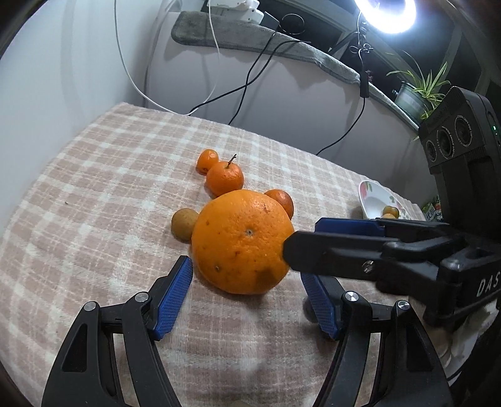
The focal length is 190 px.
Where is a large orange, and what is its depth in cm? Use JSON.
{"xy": [240, 231], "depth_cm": 11.2}
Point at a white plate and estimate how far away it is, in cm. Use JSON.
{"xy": [374, 197], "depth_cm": 28.1}
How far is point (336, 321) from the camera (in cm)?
6.3
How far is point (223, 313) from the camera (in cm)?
12.1
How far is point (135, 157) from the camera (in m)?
0.189
